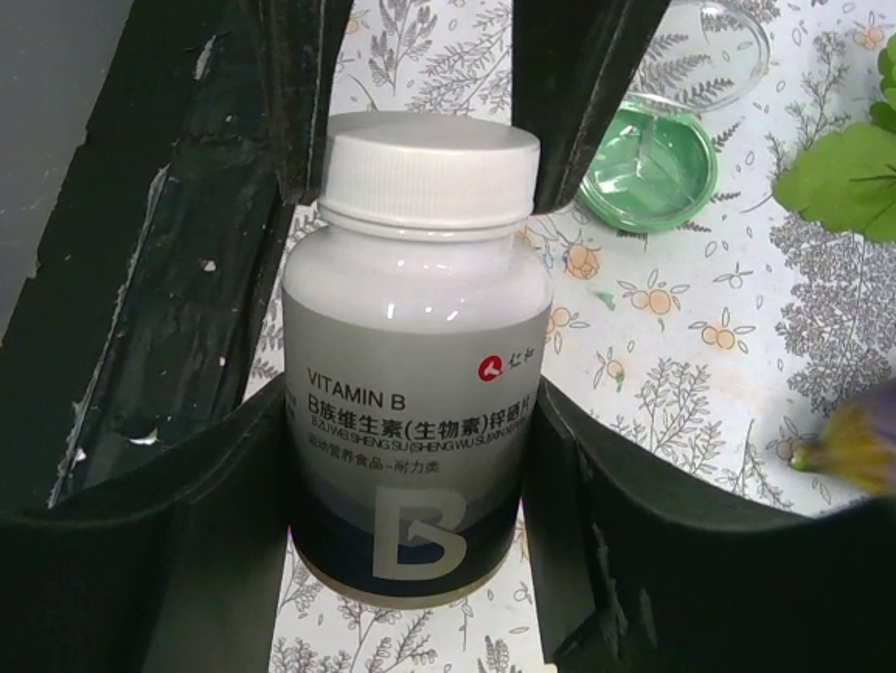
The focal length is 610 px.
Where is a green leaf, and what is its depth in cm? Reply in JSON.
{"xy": [848, 182], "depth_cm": 31.4}
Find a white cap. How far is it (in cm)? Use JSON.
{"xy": [421, 171], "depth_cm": 9.0}
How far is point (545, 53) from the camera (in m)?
0.106
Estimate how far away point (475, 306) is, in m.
0.096
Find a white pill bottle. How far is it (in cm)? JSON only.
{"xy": [418, 300], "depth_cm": 9.5}
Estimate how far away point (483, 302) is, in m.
0.097
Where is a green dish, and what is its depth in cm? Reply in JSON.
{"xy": [649, 182], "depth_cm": 32.1}
